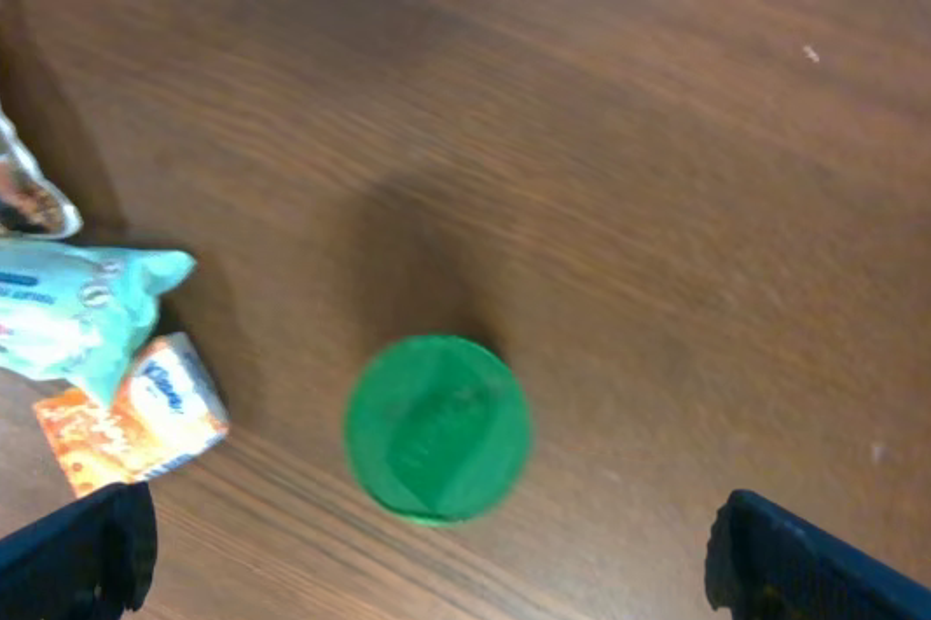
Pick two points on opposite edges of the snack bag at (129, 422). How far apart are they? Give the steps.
True size ~ 7.7 cm
Edge pixels: (59, 459), (209, 380)
Size in pixels = sqrt((209 - 59)**2 + (459 - 380)**2) = 170 px
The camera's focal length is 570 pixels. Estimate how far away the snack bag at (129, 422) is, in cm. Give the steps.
Depth = focal length * true size / size in pixels = 570 * 7.7 / 170 = 25.8 cm
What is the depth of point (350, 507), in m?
0.280
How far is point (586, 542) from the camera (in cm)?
27.2
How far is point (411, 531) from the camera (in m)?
0.278
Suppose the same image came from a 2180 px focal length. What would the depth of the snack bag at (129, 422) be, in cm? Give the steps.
Depth = focal length * true size / size in pixels = 2180 * 7.7 / 170 = 98.7 cm
